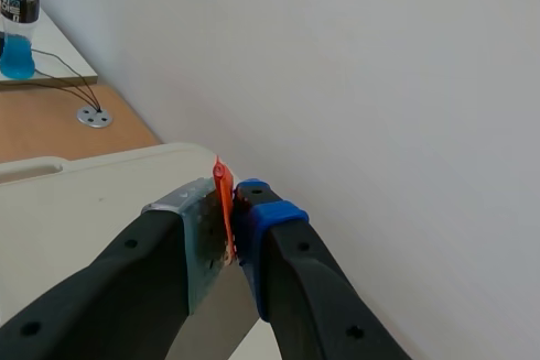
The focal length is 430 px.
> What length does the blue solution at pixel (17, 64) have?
8.9 centimeters
